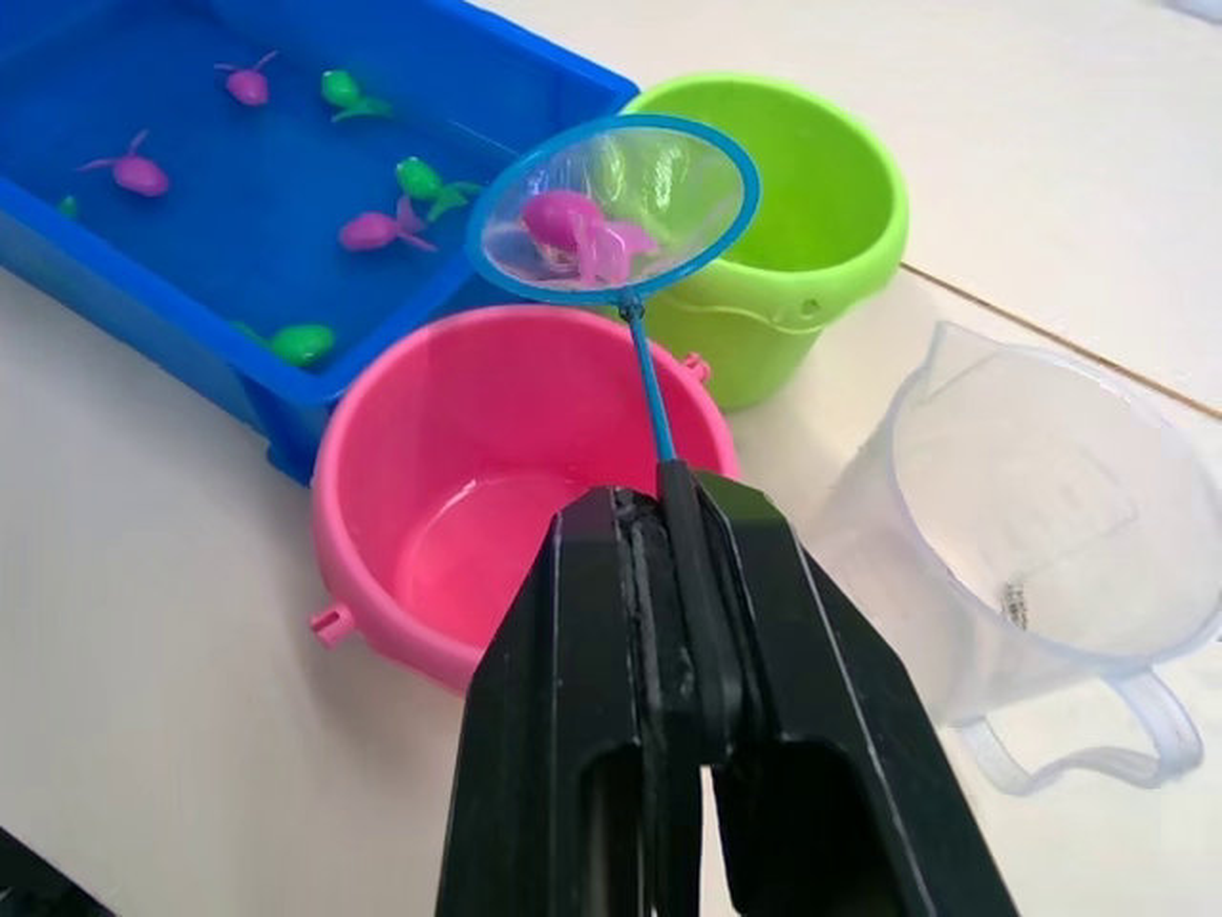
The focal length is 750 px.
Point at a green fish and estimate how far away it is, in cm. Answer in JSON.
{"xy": [417, 176], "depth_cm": 33.2}
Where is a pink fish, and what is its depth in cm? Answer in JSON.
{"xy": [367, 234], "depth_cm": 31.0}
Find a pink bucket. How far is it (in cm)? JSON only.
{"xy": [506, 409], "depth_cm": 24.8}
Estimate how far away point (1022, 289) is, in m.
0.370
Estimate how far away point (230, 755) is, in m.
0.223
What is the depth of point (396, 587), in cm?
25.0
